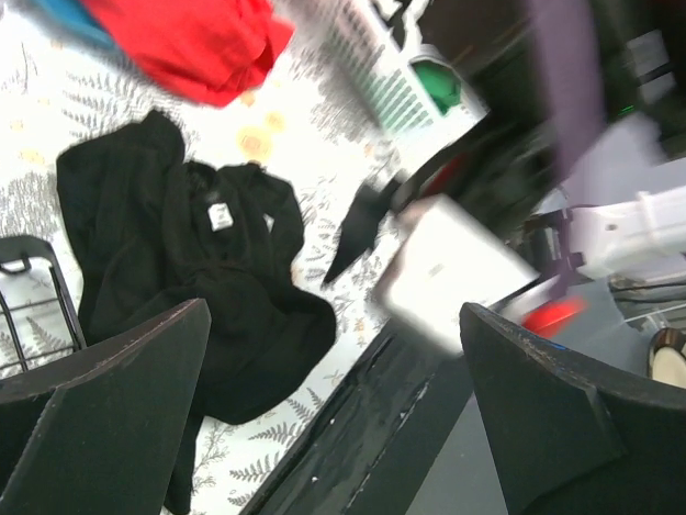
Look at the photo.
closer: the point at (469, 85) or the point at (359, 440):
the point at (469, 85)
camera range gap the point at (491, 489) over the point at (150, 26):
10.5 centimetres
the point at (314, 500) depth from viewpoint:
37.2 centimetres
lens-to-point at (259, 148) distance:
44.8 centimetres
